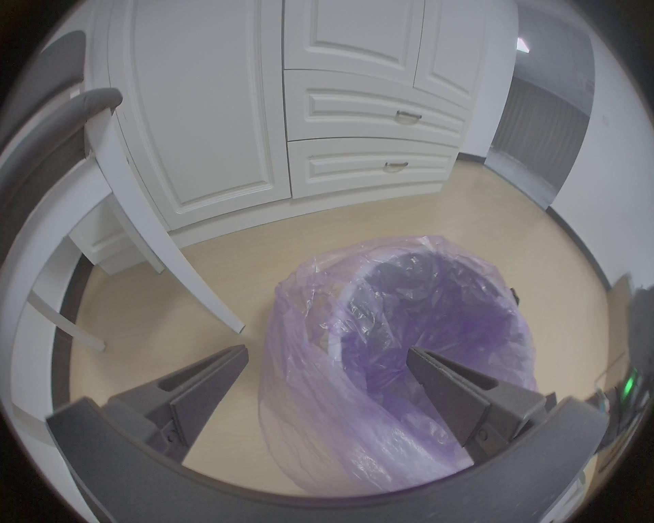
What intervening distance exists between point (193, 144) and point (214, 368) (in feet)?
1.610

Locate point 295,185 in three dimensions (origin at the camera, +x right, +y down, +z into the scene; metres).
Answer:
(-0.096, -0.236, 0.514)

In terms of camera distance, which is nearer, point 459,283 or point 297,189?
point 459,283

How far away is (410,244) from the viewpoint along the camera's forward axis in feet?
0.675

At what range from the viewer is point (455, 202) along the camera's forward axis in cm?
77.8

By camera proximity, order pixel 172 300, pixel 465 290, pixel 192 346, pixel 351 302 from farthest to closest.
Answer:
1. pixel 172 300
2. pixel 192 346
3. pixel 465 290
4. pixel 351 302

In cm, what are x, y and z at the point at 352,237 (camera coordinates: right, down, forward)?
(8.3, -8.0, 56.1)

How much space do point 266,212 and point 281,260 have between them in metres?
0.187

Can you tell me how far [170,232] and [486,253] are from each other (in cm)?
112.9

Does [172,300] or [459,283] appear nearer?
[459,283]

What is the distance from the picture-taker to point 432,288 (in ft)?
0.684

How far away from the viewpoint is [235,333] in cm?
35.3

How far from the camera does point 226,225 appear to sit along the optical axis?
1.728ft

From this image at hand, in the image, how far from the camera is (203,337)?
1.108 feet

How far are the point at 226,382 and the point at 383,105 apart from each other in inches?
25.62

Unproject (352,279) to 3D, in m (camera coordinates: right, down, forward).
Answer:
(0.025, 0.017, 0.169)

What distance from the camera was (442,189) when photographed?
855 millimetres

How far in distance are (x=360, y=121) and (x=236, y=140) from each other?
13.47 inches

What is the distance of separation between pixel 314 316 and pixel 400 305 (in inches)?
4.95

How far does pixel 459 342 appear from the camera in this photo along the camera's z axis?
191mm

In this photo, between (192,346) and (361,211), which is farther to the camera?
(361,211)

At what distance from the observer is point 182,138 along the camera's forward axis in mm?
287

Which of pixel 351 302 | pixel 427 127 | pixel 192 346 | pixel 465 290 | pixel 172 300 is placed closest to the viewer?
pixel 351 302
